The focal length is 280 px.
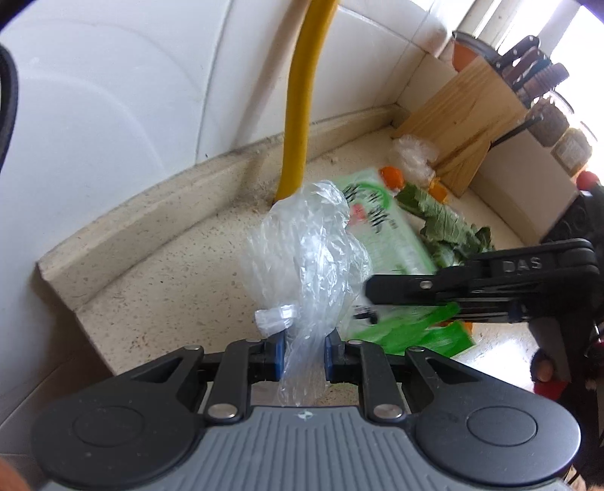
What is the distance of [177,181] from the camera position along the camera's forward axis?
0.16 metres

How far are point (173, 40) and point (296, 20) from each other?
9.4 centimetres

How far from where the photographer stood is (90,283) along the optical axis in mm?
127

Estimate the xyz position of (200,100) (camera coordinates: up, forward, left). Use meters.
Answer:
(0.093, 0.134, 0.061)

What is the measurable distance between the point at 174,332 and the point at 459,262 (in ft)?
0.79

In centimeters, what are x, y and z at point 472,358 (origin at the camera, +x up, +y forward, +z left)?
(-9.4, 23.1, -16.2)

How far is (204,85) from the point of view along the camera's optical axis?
0.13 m

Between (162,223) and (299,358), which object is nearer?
(299,358)

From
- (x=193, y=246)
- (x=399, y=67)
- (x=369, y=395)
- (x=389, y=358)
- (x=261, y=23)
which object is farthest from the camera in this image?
(x=399, y=67)

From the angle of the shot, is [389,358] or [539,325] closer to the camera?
[389,358]

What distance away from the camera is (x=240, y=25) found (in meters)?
0.11

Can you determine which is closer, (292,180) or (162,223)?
(162,223)

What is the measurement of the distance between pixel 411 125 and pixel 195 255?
0.40 m

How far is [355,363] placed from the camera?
96mm

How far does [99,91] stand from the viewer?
0.253 ft

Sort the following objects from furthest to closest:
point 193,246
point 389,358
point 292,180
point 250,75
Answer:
point 292,180, point 193,246, point 250,75, point 389,358

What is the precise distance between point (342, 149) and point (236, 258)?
0.731 ft

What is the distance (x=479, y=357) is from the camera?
0.774 feet

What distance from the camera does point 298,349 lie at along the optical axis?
0.12 m

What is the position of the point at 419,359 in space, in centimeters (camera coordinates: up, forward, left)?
(-3.2, 8.5, -3.8)

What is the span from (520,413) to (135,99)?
7.22 inches

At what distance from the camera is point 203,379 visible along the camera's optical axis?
0.09 metres

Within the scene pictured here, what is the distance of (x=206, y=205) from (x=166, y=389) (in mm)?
149
